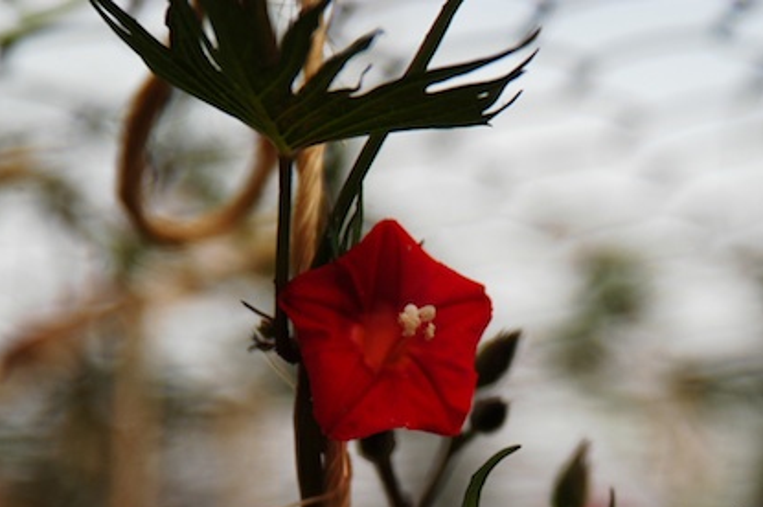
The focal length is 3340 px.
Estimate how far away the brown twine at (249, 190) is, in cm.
48.7
